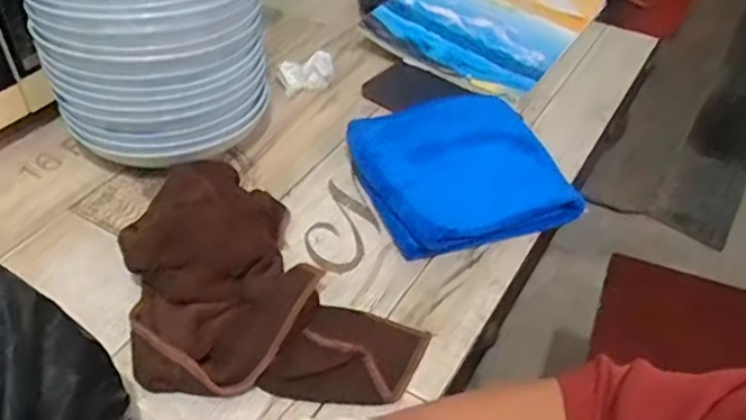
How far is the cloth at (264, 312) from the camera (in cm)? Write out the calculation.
Endpoints: (130, 334), (430, 334)
Real span ≈ 23.1 cm
Span in pixels = 430 - 130 = 300 px
Focal length ≈ 670 px
Distance from the camera = focal length · real span / span in pixels = 670 · 23.1 / 300 = 51.6 cm
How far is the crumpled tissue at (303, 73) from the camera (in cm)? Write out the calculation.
Endpoints: (280, 82), (333, 65)
Real span ≈ 6.0 cm
Span in pixels = √((333 - 280)² + (82 - 65)²) = 56 px
Distance from the camera = focal length · real span / span in pixels = 670 · 6.0 / 56 = 71.8 cm
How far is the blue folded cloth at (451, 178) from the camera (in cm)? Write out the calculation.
Endpoints: (347, 129), (583, 210)
Real span ≈ 22.9 cm
Span in pixels = √((583 - 347)² + (210 - 129)²) = 250 px
Distance from the camera = focal length · real span / span in pixels = 670 · 22.9 / 250 = 61.4 cm
